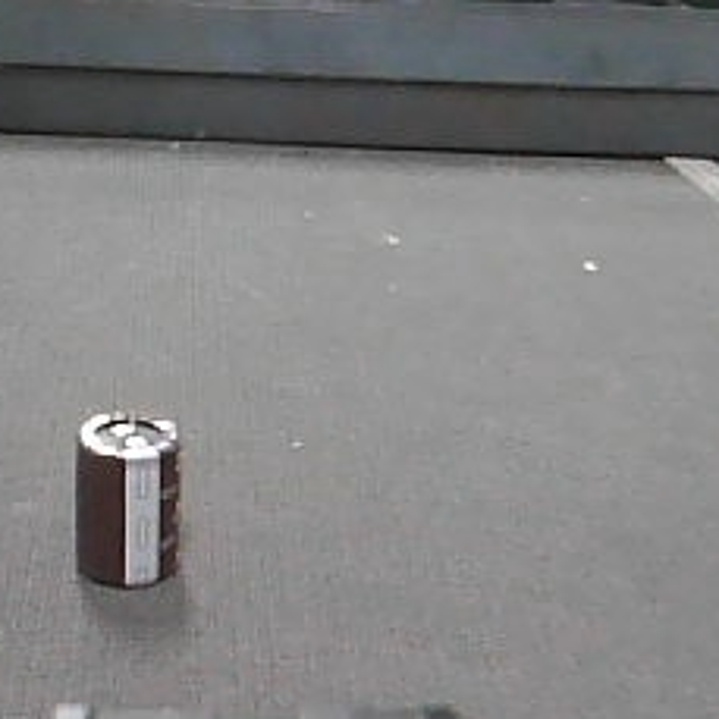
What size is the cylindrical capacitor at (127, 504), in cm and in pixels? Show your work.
Actual size ≈ 4.7 cm
Edges: (127, 416), (127, 585)
Apparent size = 585 − 416 = 169 px
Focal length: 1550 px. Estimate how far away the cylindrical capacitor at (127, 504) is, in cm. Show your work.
Distance from the camera = focal length × actual size / apparent size = 1550 × 4.7 / 169 = 43.1 cm
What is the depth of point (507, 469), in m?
0.52
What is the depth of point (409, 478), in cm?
50.7
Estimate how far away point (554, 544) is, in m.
0.47
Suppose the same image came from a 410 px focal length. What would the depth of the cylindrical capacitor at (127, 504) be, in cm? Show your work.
Distance from the camera = focal length × actual size / apparent size = 410 × 4.7 / 169 = 11.4 cm
